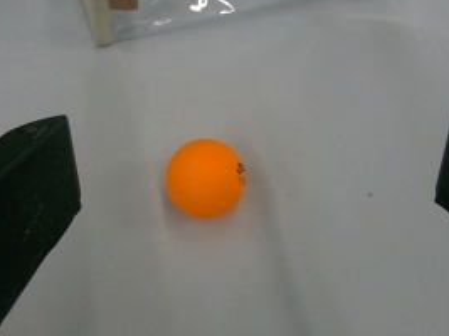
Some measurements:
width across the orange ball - 38 mm.
